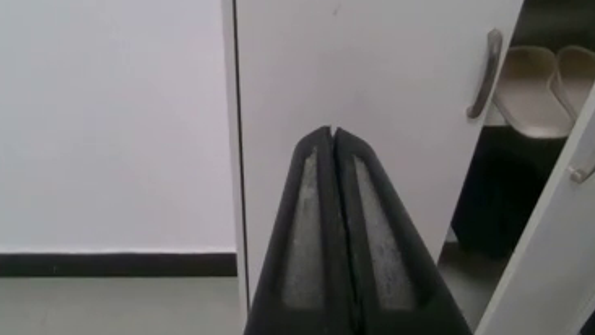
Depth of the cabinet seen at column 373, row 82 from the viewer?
46.5 cm
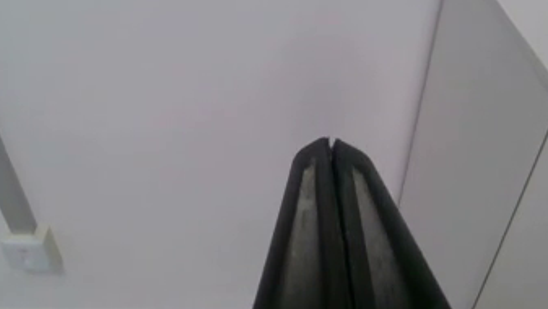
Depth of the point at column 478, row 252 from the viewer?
44.0 cm
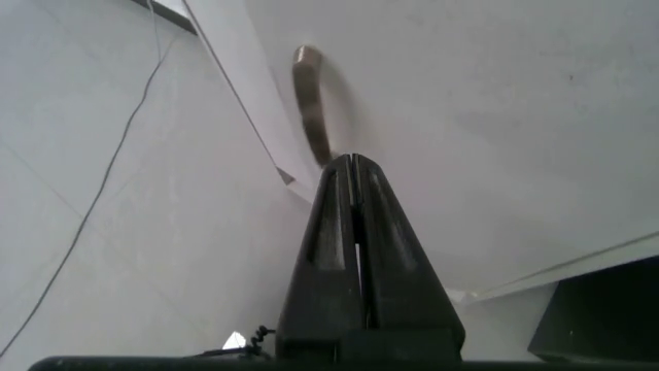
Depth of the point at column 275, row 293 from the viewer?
82.9 cm
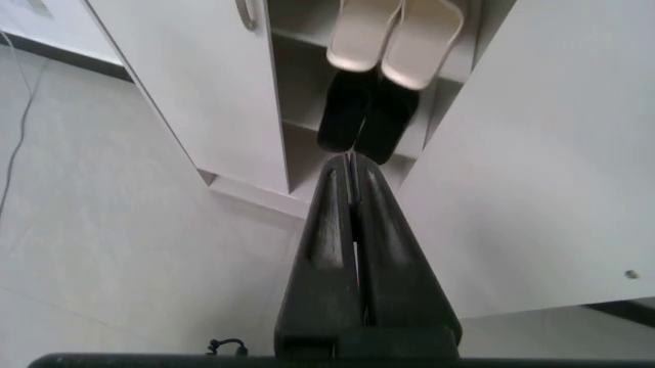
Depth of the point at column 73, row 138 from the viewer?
107.1 cm
